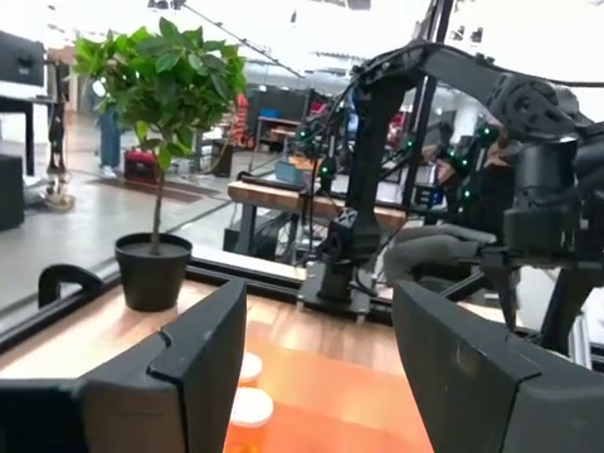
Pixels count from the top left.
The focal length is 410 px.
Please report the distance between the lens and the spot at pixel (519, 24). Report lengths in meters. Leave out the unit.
3.88
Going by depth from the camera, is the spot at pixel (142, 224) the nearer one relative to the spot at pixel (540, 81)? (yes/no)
No
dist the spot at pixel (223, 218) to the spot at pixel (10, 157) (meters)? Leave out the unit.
1.89
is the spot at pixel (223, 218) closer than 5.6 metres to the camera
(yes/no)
Yes
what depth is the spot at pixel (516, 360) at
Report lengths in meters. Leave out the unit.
0.06
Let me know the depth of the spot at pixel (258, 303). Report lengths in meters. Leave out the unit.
0.73
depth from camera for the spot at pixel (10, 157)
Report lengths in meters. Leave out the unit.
3.16
